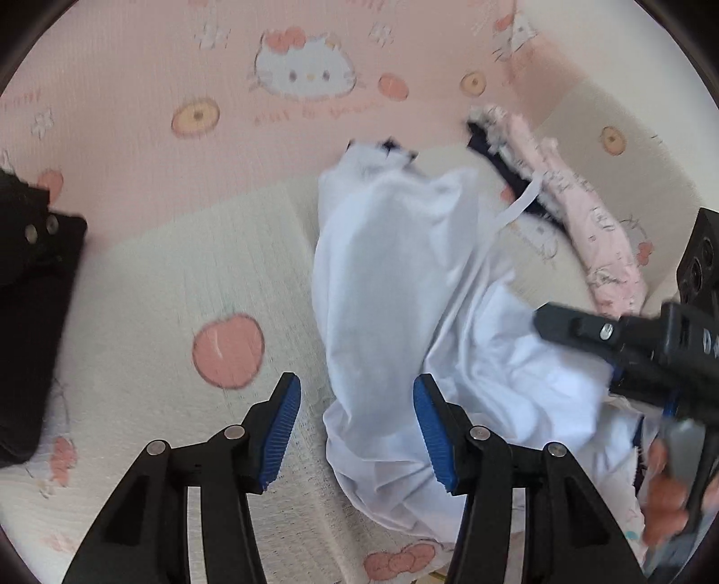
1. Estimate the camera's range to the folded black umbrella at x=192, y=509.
There isn't a folded black umbrella in this view.
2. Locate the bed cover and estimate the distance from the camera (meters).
x=171, y=279, 0.215 m
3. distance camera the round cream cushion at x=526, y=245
This image doesn't seem to have a round cream cushion in it.
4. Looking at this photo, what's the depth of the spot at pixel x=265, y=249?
Approximately 0.241 m.
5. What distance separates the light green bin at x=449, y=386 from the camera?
The camera can't see the light green bin from here.
